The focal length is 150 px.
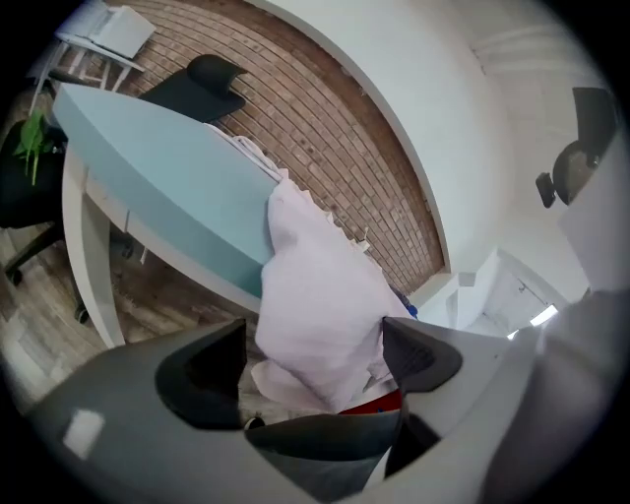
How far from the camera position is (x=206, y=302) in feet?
2.094

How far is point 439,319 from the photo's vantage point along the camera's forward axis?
2498 mm

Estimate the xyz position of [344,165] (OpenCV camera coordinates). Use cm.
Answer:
(17.6, -48.8, 78.3)

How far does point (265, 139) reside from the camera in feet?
2.109

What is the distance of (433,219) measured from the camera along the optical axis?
1029mm

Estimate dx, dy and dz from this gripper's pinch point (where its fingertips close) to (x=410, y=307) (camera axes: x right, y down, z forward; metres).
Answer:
(0.433, 0.208, 0.468)

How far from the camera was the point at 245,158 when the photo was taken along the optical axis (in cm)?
24.8

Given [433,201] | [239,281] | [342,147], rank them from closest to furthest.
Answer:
[239,281] < [342,147] < [433,201]

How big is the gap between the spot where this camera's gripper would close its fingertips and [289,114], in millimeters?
904

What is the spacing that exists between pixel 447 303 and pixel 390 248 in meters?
2.366

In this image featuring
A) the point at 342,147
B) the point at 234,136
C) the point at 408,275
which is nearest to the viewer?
the point at 234,136

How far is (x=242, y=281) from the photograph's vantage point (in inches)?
3.27

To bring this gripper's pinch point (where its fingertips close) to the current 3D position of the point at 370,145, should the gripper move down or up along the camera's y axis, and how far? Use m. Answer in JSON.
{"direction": "up", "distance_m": 0.674}

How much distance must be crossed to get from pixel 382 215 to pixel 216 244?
1092 mm

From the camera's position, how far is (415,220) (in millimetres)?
1067

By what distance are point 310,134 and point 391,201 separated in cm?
68.0

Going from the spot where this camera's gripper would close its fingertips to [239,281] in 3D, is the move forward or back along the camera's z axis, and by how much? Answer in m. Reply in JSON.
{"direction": "back", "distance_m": 0.027}

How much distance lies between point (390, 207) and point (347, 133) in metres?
0.566

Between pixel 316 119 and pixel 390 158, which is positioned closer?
pixel 316 119

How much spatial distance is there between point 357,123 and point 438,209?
2.679ft

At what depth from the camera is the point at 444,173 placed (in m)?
0.750

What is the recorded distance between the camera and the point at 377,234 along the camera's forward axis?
1062mm

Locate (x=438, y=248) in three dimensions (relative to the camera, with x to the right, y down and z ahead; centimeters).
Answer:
(131.6, -1.5, 129.5)

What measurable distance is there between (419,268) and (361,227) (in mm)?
943

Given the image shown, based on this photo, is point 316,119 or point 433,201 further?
point 433,201

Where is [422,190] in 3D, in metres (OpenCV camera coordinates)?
(0.833, -0.456, 0.940)
